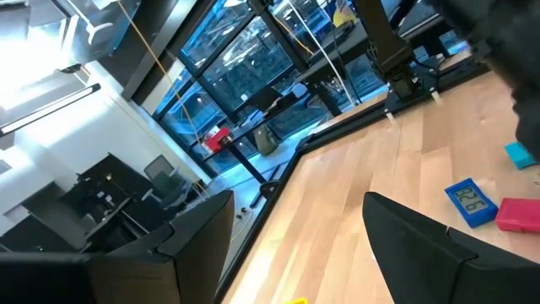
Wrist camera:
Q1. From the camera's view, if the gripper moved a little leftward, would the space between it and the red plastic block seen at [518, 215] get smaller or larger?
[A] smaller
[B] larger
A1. B

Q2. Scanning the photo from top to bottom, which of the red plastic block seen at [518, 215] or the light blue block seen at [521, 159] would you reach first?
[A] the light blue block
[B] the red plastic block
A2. A

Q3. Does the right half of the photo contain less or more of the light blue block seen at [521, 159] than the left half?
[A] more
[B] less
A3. A

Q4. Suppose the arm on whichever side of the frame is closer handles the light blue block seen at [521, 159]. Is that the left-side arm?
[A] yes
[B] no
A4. B

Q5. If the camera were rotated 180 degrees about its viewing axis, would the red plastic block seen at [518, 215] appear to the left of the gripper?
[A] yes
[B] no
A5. A

